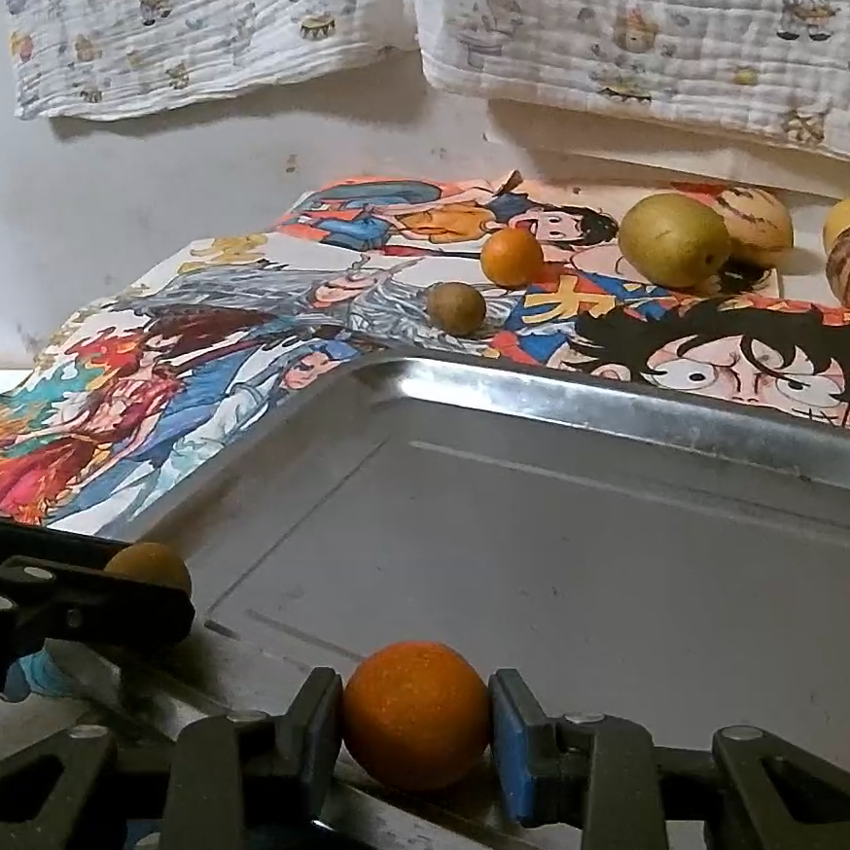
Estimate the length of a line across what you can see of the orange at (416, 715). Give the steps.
Physical size ≈ 3.1 cm
Opposite edges: (416, 641), (416, 793)
Size in the image = 793 - 641 = 152 px
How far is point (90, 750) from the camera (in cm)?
8.0
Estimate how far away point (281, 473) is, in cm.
27.5
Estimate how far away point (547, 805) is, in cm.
10.0
